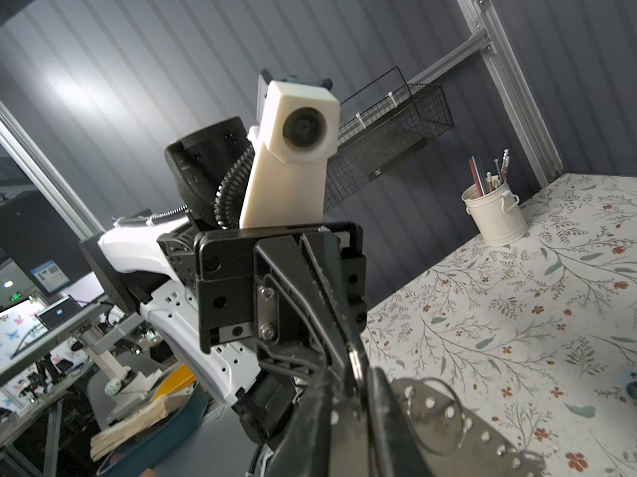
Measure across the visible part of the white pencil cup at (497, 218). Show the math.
Actual span ~ 11.4 cm
Opposite edges: (488, 193), (507, 244)
Span in the image = sqrt((507 - 488)**2 + (244 - 193)**2) = 54 px
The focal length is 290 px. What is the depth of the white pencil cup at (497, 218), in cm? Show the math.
Distance = focal length * actual span / span in the image = 290 * 11.4 / 54 = 61.2 cm
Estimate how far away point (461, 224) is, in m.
0.782
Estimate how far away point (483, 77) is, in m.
0.740
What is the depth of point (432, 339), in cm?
52.1
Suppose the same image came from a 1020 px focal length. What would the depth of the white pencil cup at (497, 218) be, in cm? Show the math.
Distance = focal length * actual span / span in the image = 1020 * 11.4 / 54 = 215.3 cm
